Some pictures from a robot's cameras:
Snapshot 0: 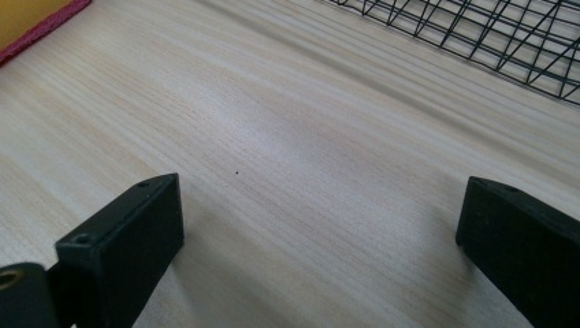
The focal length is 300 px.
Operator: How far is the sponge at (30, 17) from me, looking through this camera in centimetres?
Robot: ~13.2 cm
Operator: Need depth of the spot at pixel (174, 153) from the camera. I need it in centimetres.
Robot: ~11.2 cm
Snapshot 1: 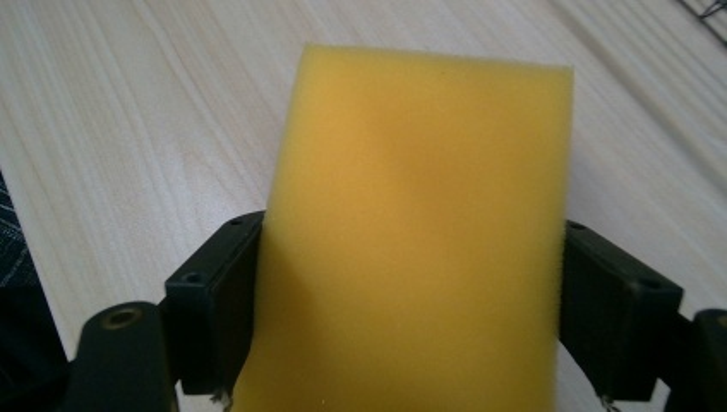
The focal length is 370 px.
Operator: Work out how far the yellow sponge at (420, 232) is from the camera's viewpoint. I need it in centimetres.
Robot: ~8.1 cm
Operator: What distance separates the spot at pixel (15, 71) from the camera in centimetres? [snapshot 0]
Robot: ~13.2 cm
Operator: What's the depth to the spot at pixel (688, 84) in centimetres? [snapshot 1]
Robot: ~13.1 cm
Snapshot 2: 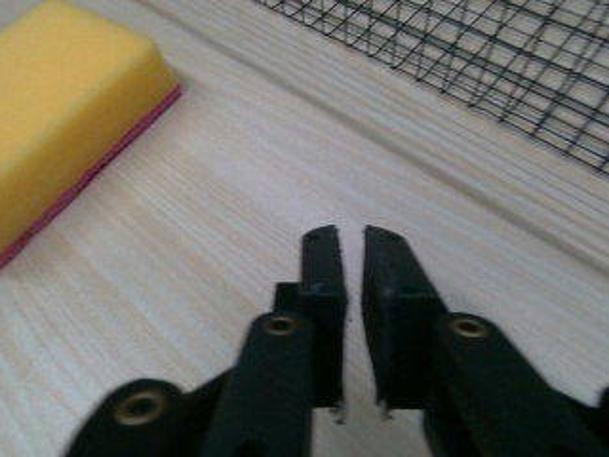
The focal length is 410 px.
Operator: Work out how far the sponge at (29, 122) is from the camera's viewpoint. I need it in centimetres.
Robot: ~14.9 cm
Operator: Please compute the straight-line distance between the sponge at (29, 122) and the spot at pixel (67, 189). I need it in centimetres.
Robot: ~2.7 cm
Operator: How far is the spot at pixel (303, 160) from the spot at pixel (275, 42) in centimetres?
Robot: ~7.4 cm
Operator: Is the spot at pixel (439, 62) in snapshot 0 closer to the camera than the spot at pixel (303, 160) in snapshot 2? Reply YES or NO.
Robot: YES
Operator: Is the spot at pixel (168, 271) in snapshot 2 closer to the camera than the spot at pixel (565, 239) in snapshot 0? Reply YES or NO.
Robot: NO
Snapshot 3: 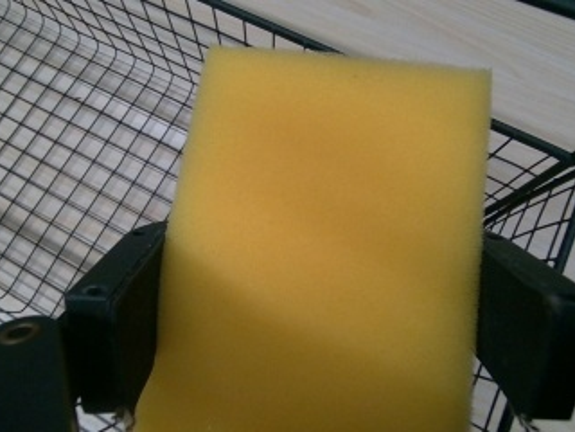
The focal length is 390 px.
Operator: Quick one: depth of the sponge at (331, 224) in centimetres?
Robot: ~8.3 cm
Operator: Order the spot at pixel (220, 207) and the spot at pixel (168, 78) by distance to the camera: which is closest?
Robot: the spot at pixel (220, 207)
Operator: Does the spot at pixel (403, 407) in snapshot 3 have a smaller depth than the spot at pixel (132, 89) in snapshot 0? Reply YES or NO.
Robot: YES
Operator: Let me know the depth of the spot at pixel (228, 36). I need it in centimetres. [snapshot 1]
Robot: ~15.8 cm
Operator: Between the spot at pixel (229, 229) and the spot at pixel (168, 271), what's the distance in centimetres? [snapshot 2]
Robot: ~2.7 cm
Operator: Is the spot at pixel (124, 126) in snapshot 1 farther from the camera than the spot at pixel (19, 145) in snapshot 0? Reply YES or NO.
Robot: YES
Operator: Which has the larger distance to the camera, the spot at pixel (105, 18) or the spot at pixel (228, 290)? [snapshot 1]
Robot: the spot at pixel (105, 18)
